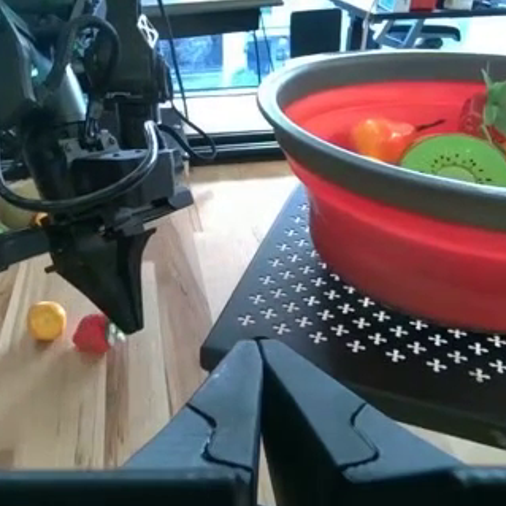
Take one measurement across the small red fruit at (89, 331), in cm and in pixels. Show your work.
Physical span ~ 3.2 cm
Endpoints: (79, 321), (107, 349)
Span in the image = sqrt((107 - 79)**2 + (349 - 321)**2) = 40 px
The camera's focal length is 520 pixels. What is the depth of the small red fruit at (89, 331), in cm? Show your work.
Distance = focal length * physical span / span in the image = 520 * 3.2 / 40 = 41.6 cm
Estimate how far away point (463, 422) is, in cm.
18.6
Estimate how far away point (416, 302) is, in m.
0.21
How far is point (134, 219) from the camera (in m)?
0.38
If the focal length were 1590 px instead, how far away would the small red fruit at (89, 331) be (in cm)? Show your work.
Distance = focal length * physical span / span in the image = 1590 * 3.2 / 40 = 127.2 cm
